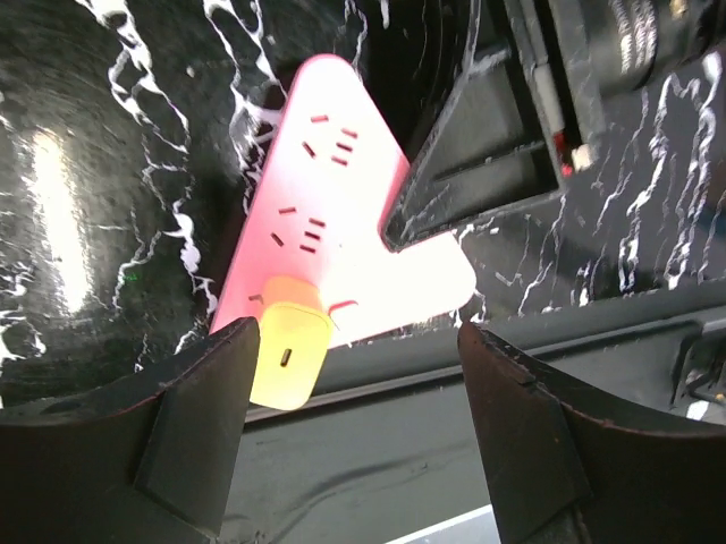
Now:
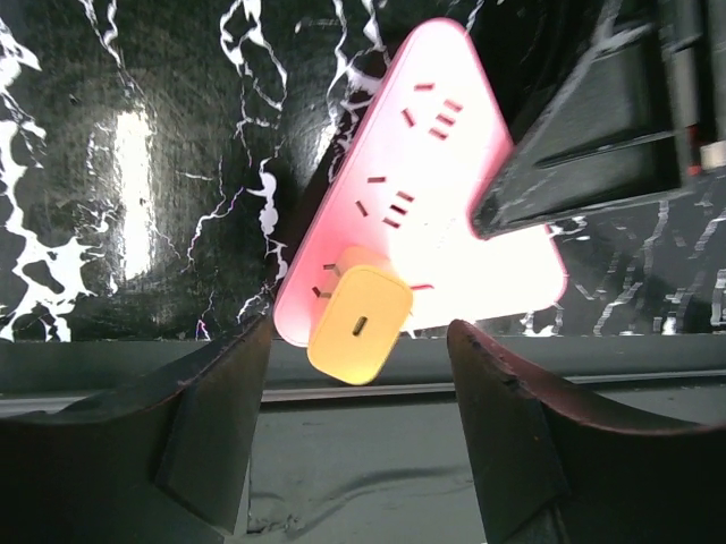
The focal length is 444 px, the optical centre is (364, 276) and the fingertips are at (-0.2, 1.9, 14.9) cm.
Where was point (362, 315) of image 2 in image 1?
[287, 347]
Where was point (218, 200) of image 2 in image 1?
[136, 246]
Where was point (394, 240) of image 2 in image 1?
[313, 265]
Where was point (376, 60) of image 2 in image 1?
[273, 92]
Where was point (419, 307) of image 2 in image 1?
[345, 323]
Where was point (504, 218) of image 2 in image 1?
[411, 231]
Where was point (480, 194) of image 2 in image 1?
[386, 211]
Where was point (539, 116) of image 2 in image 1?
[428, 135]
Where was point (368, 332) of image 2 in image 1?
[294, 362]
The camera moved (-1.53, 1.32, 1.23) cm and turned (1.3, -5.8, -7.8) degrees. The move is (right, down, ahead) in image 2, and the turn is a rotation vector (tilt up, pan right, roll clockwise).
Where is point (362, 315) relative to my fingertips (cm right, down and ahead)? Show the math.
Same point in image 1: (287, 347)
Lens distortion: small
Corrected for the turn = (287, 347) rotated by (-1.3, 5.8, 7.8) degrees = (323, 348)
Shift in x = 323 - 362 = -39 px
Pixels from centre = 323 - 364 = -41 px
Depth = (focal length * move right - pixels from centre * move ahead) / shift = (444 * (-1.53) - (-41) * 1.23) / (-39) = (-679.32 - (-50.43)) / (-39) = -628.89 / (-39) = 16.1 cm
Right of the camera = (x - centre x) * depth / focal length = (362 - 364) * 16.1 / 444 = -0.1 cm
Down from the camera = (y - centre y) * depth / focal length = (315 - 276) * 16.1 / 444 = 1.4 cm
Offset = (right, down, depth) - fingertips = (-0.1, 1.4, 16.1) - (-0.2, 1.9, 14.9) = (0.1, -0.5, 1.2) cm
Would the fingertips close on that exact spot? maybe
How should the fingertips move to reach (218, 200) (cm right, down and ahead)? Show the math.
Same point in image 1: (136, 246)
Lens distortion: small
Corrected for the turn = (136, 246) rotated by (-1.3, 5.8, 7.8) degrees = (196, 231)
Shift in y = 231 - 200 = 31 px
Pixels from centre = 231 - 276 = -45 px
Depth = (focal length * move down - pixels from centre * move ahead) / shift = (444 * 1.32 - (-45) * 1.23) / 31 = (586.08 - (-55.35)) / 31 = 641.43 / 31 = 20.7 cm
Right of the camera = (x - centre x) * depth / focal length = (218 - 364) * 20.7 / 444 = -6.8 cm
Down from the camera = (y - centre y) * depth / focal length = (200 - 276) * 20.7 / 444 = -3.5 cm
Offset = (right, down, depth) - fingertips = (-6.8, -3.5, 20.7) - (-0.2, 1.9, 14.9) = (-6.6, -5.4, 5.8) cm
Would the fingertips close on that exact spot? no
